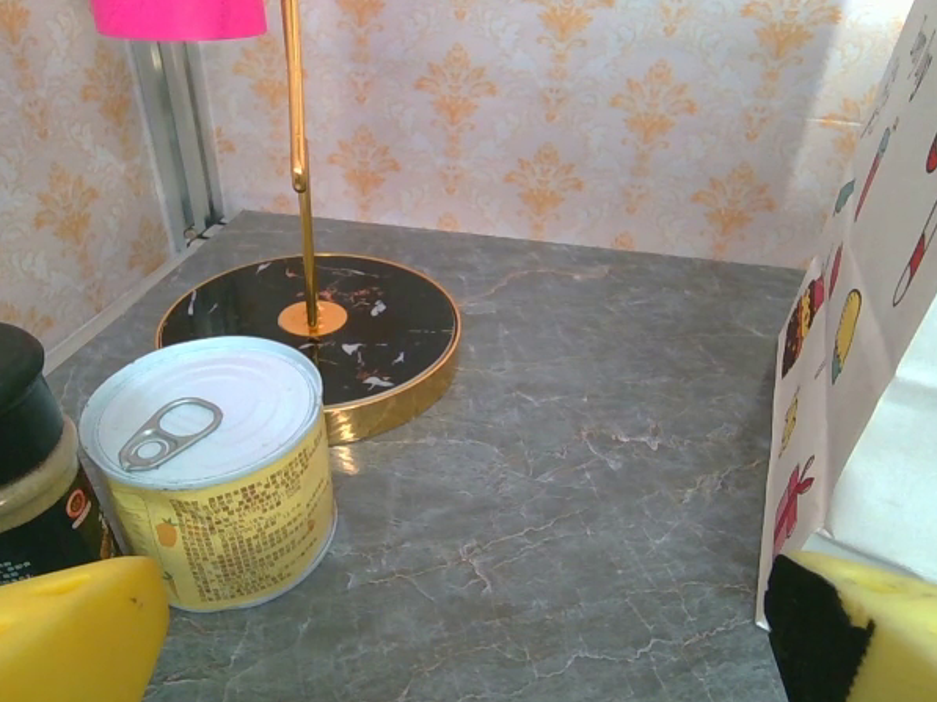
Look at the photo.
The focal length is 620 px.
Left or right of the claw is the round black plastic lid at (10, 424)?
Left
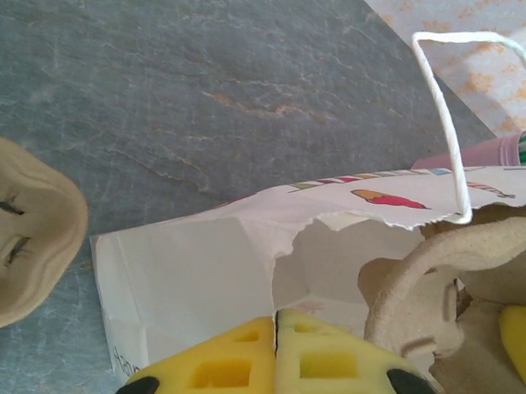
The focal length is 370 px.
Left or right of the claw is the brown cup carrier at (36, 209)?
Left
